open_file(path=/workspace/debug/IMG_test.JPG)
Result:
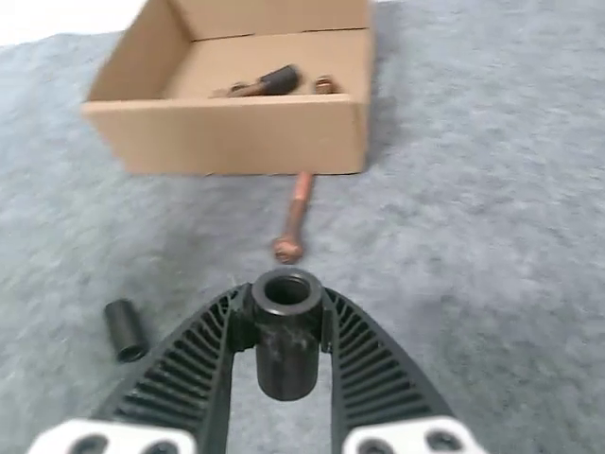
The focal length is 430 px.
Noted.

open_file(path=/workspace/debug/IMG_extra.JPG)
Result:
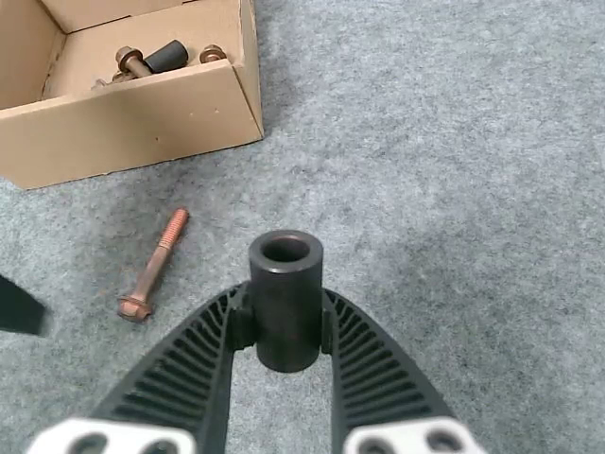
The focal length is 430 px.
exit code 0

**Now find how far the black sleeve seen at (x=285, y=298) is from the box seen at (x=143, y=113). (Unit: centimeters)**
19.9 centimeters

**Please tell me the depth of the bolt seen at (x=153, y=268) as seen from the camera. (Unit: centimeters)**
25.7 centimeters

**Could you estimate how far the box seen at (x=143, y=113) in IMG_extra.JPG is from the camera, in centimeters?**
26.3 centimeters

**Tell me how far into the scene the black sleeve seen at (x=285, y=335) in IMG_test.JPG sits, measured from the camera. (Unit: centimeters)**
11.7 centimeters

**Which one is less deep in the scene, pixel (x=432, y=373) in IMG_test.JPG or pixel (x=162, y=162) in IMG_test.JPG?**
pixel (x=432, y=373) in IMG_test.JPG

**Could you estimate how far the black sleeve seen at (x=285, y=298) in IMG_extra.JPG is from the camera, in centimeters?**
11.4 centimeters

